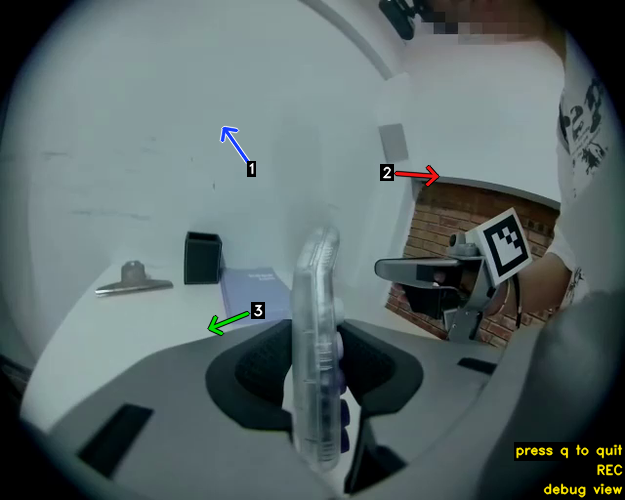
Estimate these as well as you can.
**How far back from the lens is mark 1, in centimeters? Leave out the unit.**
31

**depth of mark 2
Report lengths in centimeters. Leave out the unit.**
67

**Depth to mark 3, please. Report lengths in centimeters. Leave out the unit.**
22

